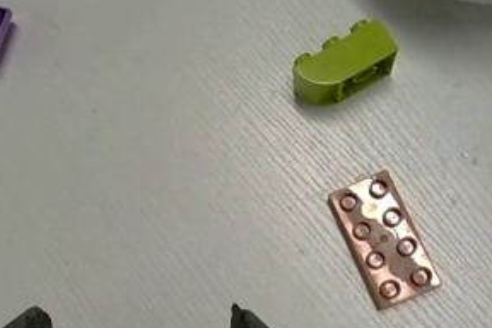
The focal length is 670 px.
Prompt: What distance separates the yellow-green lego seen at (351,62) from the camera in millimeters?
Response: 323 mm.

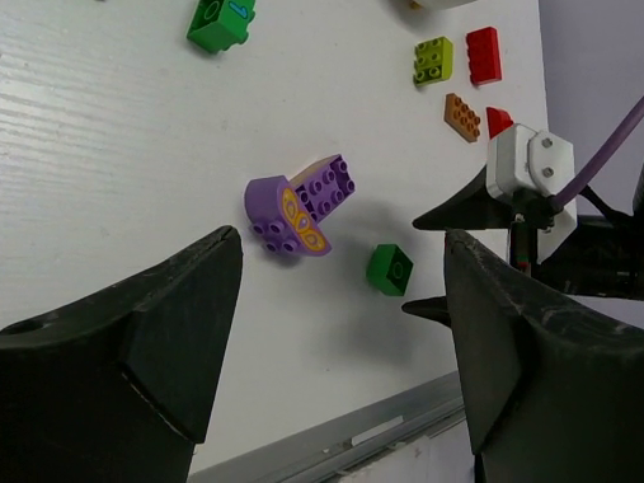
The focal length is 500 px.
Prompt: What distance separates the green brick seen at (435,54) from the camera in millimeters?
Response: 495 mm.

